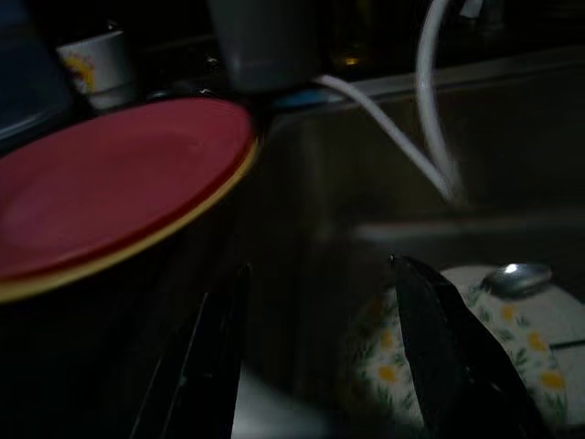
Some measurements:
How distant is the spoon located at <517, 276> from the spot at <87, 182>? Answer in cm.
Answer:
Approx. 40.8 centimeters.
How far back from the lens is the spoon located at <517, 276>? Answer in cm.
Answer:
Approx. 37.9 centimeters.
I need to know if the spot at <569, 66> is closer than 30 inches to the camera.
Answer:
Yes.
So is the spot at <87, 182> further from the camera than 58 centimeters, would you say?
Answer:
No.
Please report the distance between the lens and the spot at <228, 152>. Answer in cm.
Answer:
Approx. 23.1 centimeters.
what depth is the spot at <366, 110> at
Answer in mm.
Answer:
Approx. 398 millimeters.
